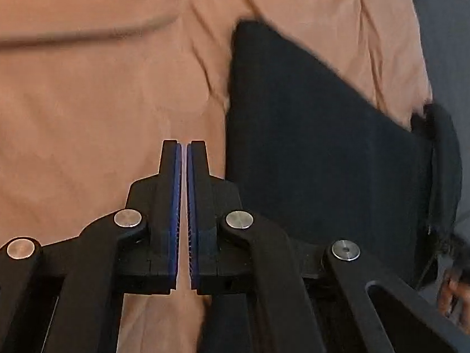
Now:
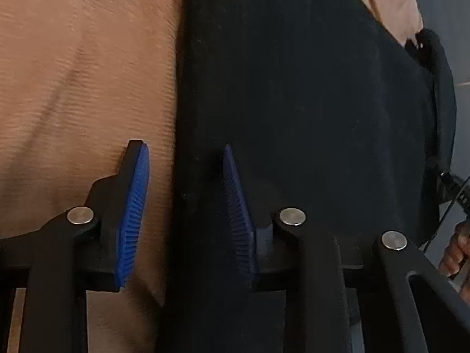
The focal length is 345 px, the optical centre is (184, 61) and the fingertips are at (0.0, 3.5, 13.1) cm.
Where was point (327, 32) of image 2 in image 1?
[330, 123]
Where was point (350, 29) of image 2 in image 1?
[348, 120]
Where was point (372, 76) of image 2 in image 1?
[366, 152]
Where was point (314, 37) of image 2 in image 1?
[320, 128]
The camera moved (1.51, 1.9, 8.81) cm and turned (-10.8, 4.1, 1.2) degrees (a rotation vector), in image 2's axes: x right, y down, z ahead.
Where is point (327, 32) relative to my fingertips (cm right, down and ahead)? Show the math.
Same point in image 1: (330, 123)
Lens distortion: too large to triangulate
Estimated depth: about 21.5 cm
Right of the camera: about 9.5 cm
Down from the camera: about -2.0 cm
Offset = (right, down, depth) - fingertips = (9.5, -2.0, 21.5) - (0.0, 3.5, 13.1) = (9.5, -5.5, 8.4) cm
Between the fingers? no
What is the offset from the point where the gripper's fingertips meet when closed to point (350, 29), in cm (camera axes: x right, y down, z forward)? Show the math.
Same point in image 1: (348, 120)
Lens distortion: too large to triangulate
Estimated depth: about 23.8 cm
Right of the camera: about 12.5 cm
Down from the camera: about -2.4 cm
Offset = (right, down, depth) - fingertips = (12.5, -2.4, 23.8) - (0.0, 3.5, 13.1) = (12.5, -5.9, 10.7) cm
Between the fingers? no
